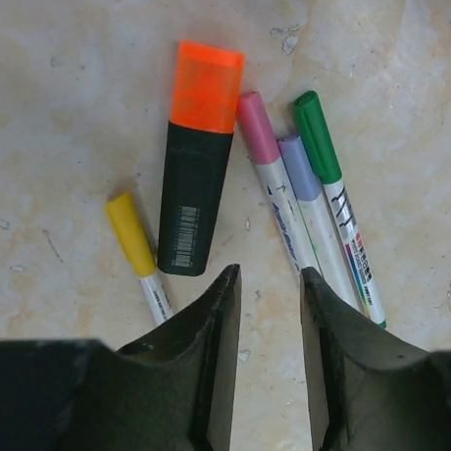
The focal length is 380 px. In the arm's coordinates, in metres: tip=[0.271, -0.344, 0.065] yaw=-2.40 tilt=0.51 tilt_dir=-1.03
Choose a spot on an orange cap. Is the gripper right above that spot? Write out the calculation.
Orange cap: pixel (206, 85)
Going straight down, the gripper lands at: (262, 229)
Offset right in the picture ~ -0.023 m
Offset up in the picture ~ 0.070 m
Picture right, in the arm's axes = (cos(yaw), sin(yaw)) = (cos(-2.40), sin(-2.40)) = (-0.737, -0.675)
Picture up, in the arm's axes = (-sin(yaw), cos(yaw)) = (0.675, -0.737)
Move = offset right * picture right + offset up * picture up = -0.023 * (-0.737, -0.675) + 0.070 * (0.675, -0.737) = (0.064, -0.036) m
Goal = tip + move = (0.271, -0.344) + (0.064, -0.036) = (0.335, -0.380) m
Length of the move = sqrt(0.064**2 + (-0.036)**2) = 0.073 m
Lined up (within 0.02 m)? 0.073 >= 0.02, so no
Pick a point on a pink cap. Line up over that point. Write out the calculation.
Pink cap: pixel (258, 127)
Going straight down, the gripper lands at: (262, 229)
Offset right in the picture ~ -0.002 m
Offset up in the picture ~ 0.052 m
Picture right, in the arm's axes = (cos(yaw), sin(yaw)) = (cos(-2.40), sin(-2.40)) = (-0.737, -0.675)
Picture up, in the arm's axes = (-sin(yaw), cos(yaw)) = (0.675, -0.737)
Move = offset right * picture right + offset up * picture up = -0.002 * (-0.737, -0.675) + 0.052 * (0.675, -0.737) = (0.037, -0.037) m
Goal = tip + move = (0.271, -0.344) + (0.037, -0.037) = (0.308, -0.381) m
Length of the move = sqrt(0.037**2 + (-0.037)**2) = 0.052 m
Lined up already (within 0.02 m)? 0.052 >= 0.02, so no
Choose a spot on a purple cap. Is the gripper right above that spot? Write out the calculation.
Purple cap: pixel (298, 167)
Going straight down, the gripper lands at: (262, 229)
Offset right in the picture ~ 0.015 m
Offset up in the picture ~ 0.035 m
Picture right, in the arm's axes = (cos(yaw), sin(yaw)) = (cos(-2.40), sin(-2.40)) = (-0.737, -0.675)
Picture up, in the arm's axes = (-sin(yaw), cos(yaw)) = (0.675, -0.737)
Move = offset right * picture right + offset up * picture up = 0.015 * (-0.737, -0.675) + 0.035 * (0.675, -0.737) = (0.013, -0.036) m
Goal = tip + move = (0.271, -0.344) + (0.013, -0.036) = (0.284, -0.380) m
Length of the move = sqrt(0.013**2 + (-0.036)**2) = 0.038 m
Lined up (within 0.02 m)? 0.038 >= 0.02, so no
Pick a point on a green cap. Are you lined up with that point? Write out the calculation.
Green cap: pixel (317, 137)
Going straight down, the gripper lands at: (262, 229)
Offset right in the picture ~ 0.023 m
Offset up in the picture ~ 0.048 m
Picture right, in the arm's axes = (cos(yaw), sin(yaw)) = (cos(-2.40), sin(-2.40)) = (-0.737, -0.675)
Picture up, in the arm's axes = (-sin(yaw), cos(yaw)) = (0.675, -0.737)
Move = offset right * picture right + offset up * picture up = 0.023 * (-0.737, -0.675) + 0.048 * (0.675, -0.737) = (0.015, -0.051) m
Goal = tip + move = (0.271, -0.344) + (0.015, -0.051) = (0.286, -0.395) m
Length of the move = sqrt(0.015**2 + (-0.051)**2) = 0.053 m
Lined up (within 0.02 m)? 0.053 >= 0.02, so no
